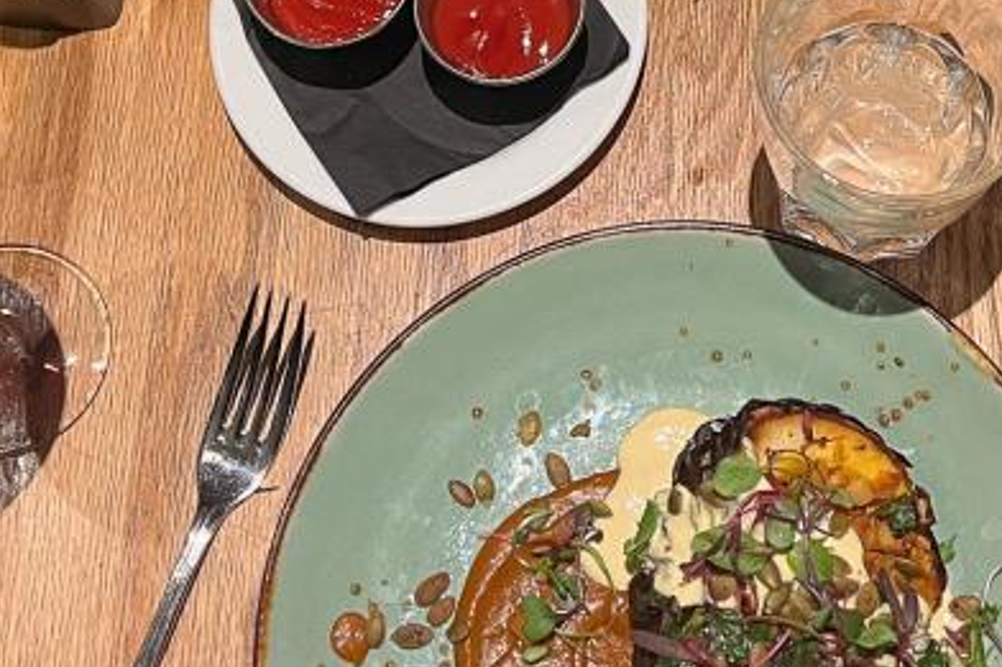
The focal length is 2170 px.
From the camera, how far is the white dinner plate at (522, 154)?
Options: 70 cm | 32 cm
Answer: 70 cm
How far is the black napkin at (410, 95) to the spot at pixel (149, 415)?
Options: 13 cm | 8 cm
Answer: 13 cm
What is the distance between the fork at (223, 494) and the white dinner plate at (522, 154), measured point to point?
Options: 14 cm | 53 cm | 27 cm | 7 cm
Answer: 14 cm
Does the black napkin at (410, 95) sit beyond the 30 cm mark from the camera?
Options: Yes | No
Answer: Yes
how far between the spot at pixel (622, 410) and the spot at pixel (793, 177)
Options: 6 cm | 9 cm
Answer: 9 cm
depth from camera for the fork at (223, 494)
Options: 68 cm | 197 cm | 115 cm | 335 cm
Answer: 68 cm
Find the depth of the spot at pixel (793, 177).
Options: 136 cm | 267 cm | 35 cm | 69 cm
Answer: 69 cm
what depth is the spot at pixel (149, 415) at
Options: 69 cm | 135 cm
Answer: 69 cm
